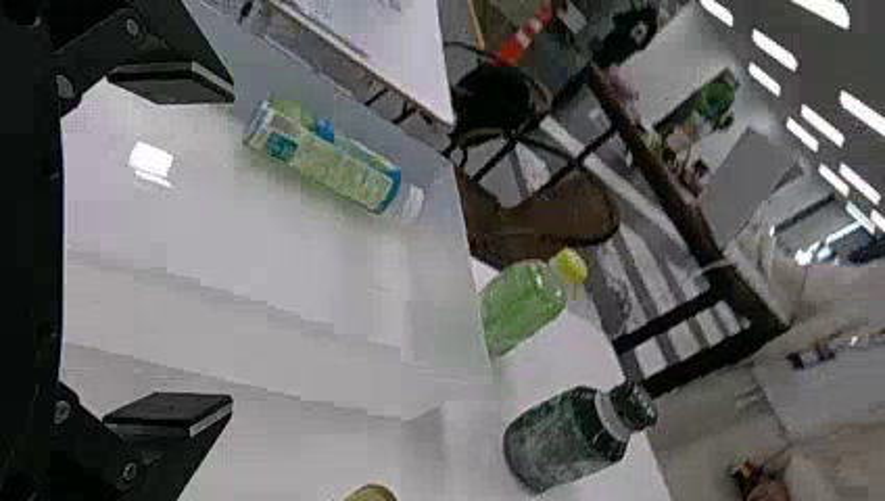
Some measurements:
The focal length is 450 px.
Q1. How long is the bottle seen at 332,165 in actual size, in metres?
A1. Approximately 0.150 metres

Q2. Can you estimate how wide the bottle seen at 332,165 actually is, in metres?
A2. Approximately 0.052 metres

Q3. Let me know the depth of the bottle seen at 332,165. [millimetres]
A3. Approximately 419 millimetres

